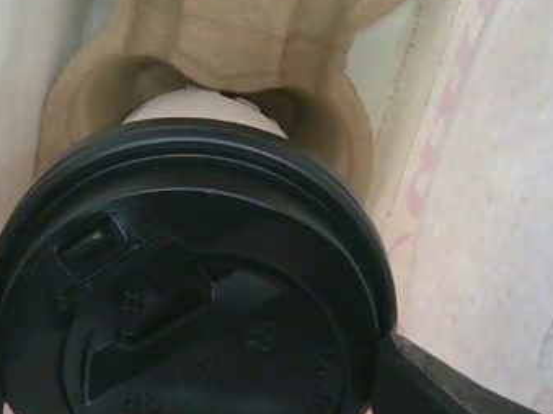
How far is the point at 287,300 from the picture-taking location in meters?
0.136

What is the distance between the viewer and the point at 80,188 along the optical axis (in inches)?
5.24

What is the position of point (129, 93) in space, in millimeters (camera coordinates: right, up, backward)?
(-55, 42, -263)

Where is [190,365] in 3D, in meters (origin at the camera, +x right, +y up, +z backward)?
(-0.018, -0.032, -0.138)

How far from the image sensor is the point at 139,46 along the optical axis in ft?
0.805

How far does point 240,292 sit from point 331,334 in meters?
0.020

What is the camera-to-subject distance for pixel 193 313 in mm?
136

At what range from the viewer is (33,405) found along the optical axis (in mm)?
137

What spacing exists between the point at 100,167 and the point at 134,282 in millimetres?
23

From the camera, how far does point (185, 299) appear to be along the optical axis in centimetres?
13.5

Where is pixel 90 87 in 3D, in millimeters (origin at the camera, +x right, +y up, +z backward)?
(-66, 42, -245)

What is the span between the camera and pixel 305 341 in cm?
13.8

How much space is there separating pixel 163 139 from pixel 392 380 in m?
0.062

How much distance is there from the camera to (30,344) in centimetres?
13.3

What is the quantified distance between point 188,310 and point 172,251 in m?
0.012

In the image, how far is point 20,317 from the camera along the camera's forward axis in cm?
13.1

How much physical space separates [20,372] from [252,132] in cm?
6.6

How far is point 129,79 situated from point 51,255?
14.1 cm
